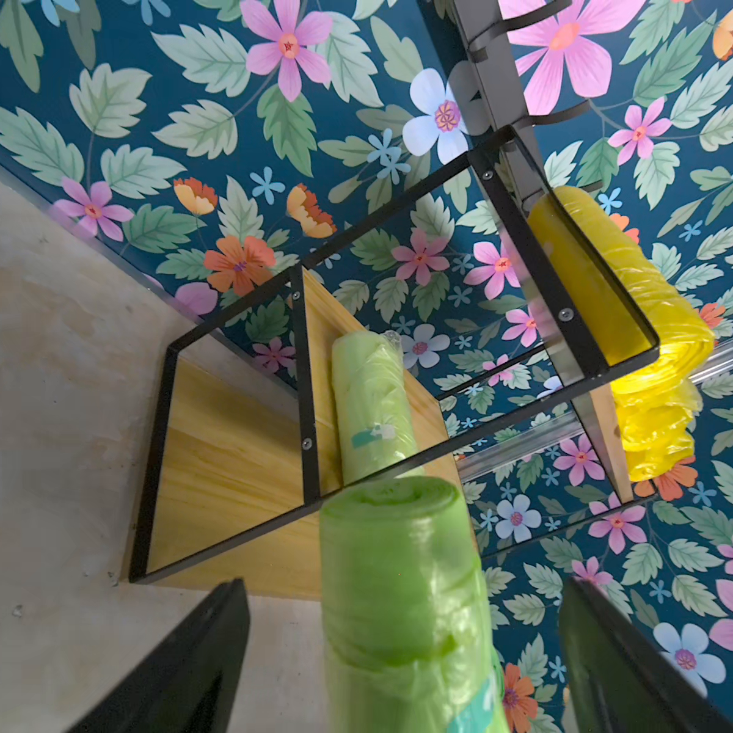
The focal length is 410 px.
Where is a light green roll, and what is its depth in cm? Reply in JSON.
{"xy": [377, 436], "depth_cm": 26.8}
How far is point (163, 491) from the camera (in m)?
0.33
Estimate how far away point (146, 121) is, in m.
0.36
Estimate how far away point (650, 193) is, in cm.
49.4
